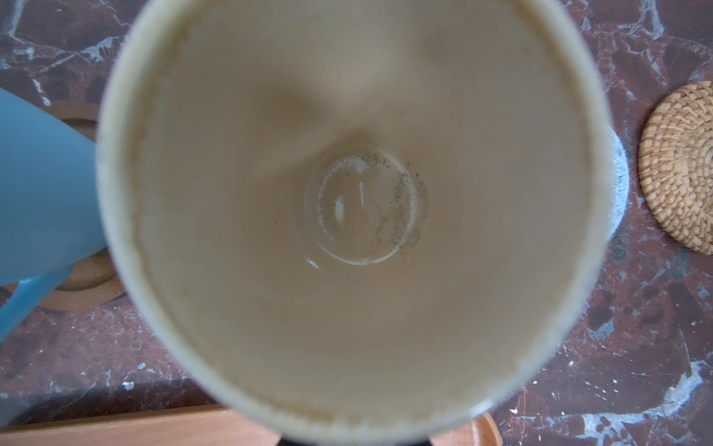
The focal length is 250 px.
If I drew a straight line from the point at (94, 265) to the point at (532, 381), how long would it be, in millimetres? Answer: 268 millimetres
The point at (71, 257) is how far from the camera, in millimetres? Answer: 120 millimetres
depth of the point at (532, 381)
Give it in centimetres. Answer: 15.6 centimetres
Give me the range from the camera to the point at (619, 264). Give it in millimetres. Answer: 161 millimetres
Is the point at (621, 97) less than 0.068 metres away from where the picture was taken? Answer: No
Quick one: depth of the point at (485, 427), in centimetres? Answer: 14.4 centimetres
